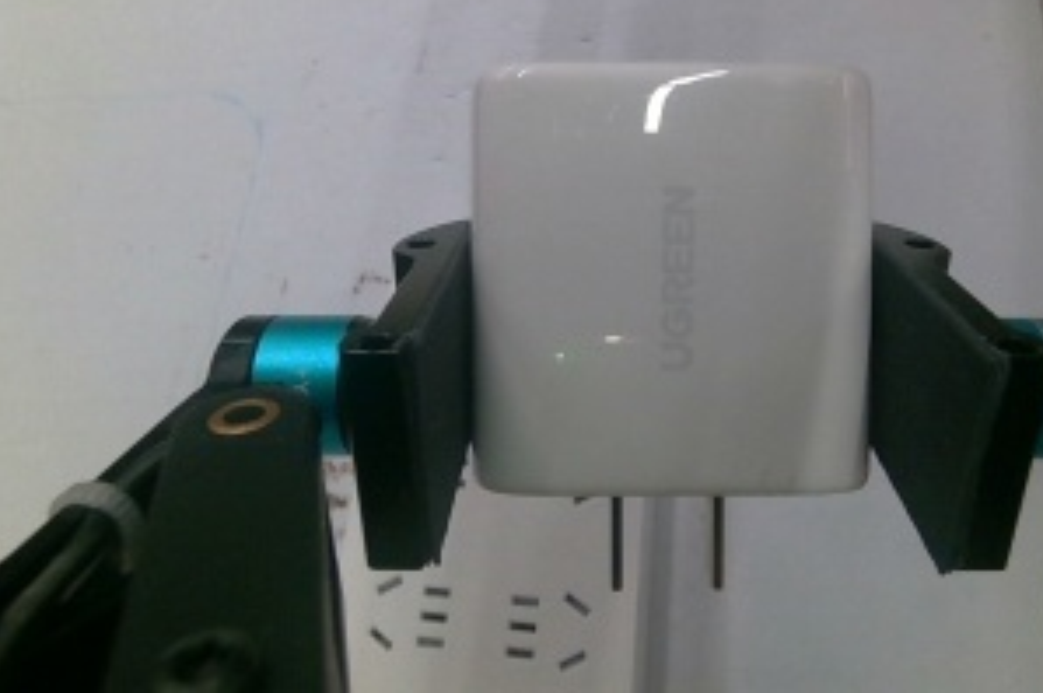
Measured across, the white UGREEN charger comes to 0.05 metres.
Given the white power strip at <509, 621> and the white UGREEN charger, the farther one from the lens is the white power strip.
